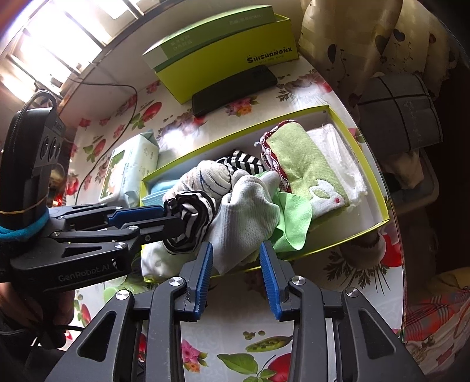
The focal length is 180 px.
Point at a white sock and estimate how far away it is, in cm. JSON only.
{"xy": [247, 218], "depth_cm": 14.6}
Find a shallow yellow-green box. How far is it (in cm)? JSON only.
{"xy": [245, 53], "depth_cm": 25.6}
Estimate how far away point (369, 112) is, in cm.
33.4
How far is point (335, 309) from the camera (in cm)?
6.1
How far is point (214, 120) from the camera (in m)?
0.281
